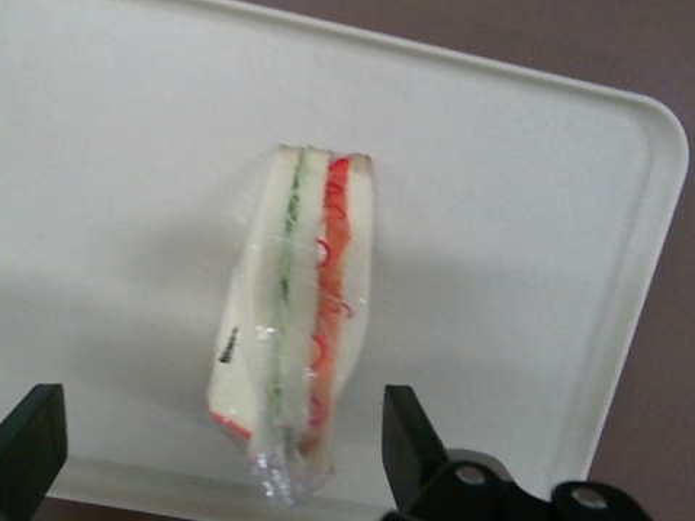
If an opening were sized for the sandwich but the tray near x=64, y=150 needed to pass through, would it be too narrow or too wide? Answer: too narrow
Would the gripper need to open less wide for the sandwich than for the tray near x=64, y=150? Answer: yes
